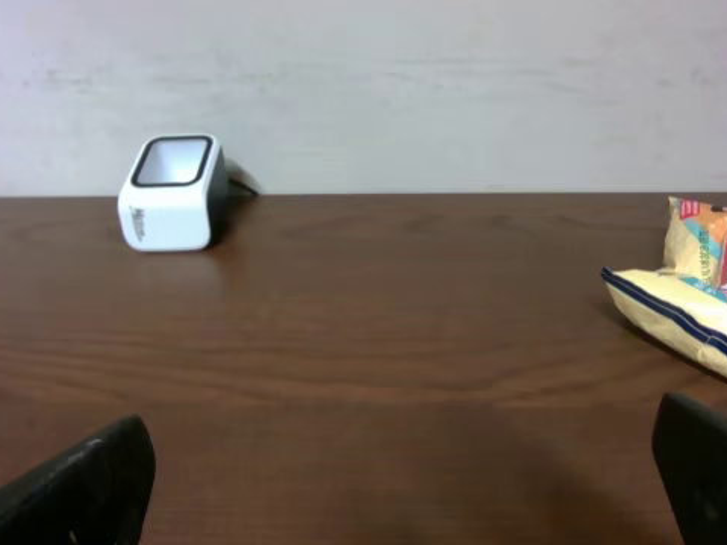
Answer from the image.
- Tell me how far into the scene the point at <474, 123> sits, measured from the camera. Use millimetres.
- Close to 548 millimetres.
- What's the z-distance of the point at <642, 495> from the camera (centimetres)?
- Depth: 25.5 centimetres.
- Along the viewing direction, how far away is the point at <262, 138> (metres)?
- I'd say 0.571 metres.
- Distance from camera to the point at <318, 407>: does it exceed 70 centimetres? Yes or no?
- No.
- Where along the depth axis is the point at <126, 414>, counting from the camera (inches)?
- Close to 12.9 inches.
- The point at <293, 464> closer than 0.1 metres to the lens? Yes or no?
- No.
